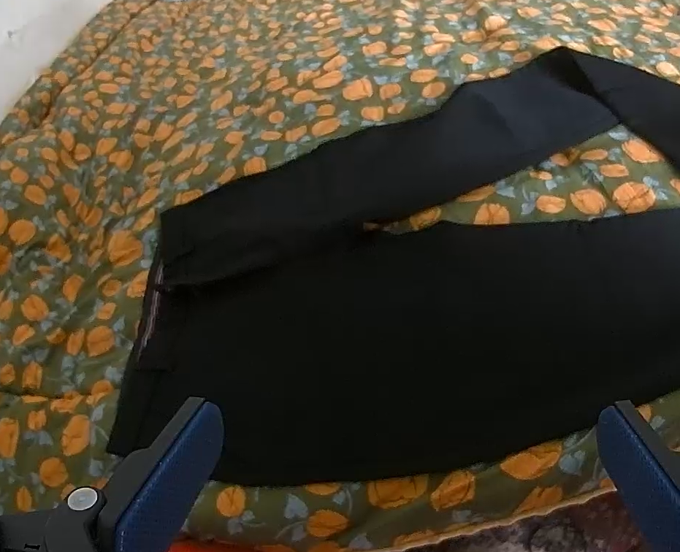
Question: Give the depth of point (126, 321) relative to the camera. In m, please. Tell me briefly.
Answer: Approximately 0.500 metres.

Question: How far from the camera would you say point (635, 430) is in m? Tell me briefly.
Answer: 0.084 metres, roughly.

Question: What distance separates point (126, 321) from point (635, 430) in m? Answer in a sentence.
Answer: The distance is about 0.529 metres.

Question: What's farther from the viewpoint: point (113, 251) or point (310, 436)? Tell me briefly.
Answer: Point (113, 251).

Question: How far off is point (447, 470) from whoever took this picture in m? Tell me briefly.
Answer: 0.293 metres.

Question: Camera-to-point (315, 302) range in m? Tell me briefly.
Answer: 0.413 metres or so.

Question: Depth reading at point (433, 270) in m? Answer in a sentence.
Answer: It's roughly 0.390 metres from the lens.

